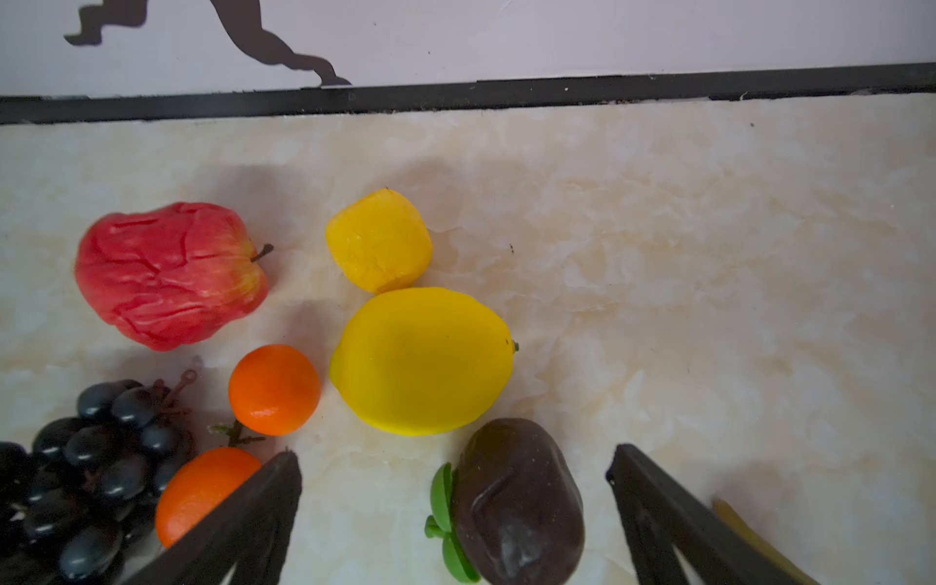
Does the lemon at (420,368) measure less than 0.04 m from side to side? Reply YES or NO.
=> NO.
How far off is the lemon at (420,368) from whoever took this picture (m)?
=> 0.139 m.
